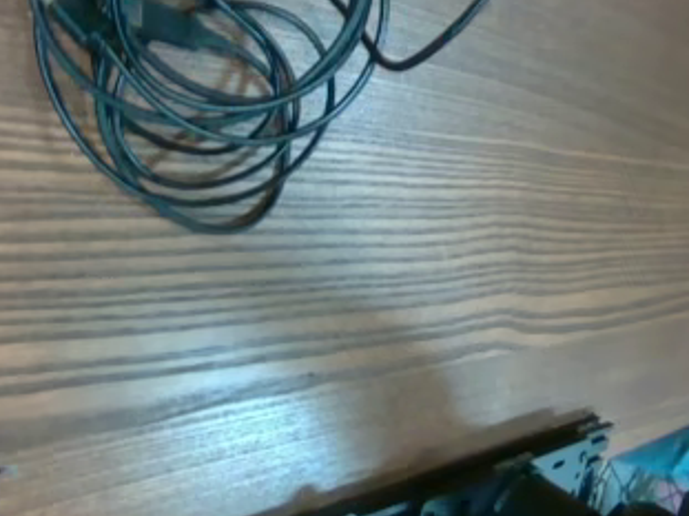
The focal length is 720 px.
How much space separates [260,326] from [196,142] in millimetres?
103

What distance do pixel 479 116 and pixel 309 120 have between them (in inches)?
4.88

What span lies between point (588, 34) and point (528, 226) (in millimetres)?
130

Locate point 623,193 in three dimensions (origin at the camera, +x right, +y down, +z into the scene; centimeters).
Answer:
(21.3, -4.9, 55.0)

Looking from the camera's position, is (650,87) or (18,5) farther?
(650,87)

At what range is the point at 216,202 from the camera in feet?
1.079

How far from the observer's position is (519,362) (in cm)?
52.9

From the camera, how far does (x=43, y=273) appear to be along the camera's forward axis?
0.288 m

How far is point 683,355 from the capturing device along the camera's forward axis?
0.712m

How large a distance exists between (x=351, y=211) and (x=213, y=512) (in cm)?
17.8

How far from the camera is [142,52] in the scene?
0.278m

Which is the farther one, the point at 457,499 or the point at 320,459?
the point at 457,499

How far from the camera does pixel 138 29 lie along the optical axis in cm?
27.5

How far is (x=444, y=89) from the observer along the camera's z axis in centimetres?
39.9

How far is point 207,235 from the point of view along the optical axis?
331mm

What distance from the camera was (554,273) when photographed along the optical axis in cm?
52.4

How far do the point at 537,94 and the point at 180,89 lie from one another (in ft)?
0.799

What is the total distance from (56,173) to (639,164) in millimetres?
435

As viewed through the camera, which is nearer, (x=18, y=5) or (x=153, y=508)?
(x=18, y=5)

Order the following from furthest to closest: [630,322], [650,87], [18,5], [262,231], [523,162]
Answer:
[630,322] → [650,87] → [523,162] → [262,231] → [18,5]

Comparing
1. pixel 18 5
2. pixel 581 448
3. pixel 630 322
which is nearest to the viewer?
pixel 18 5

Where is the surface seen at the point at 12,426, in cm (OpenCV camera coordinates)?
(-14.0, 7.1, 30.0)

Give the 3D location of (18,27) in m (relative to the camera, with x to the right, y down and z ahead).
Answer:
(-0.117, -0.083, 0.256)
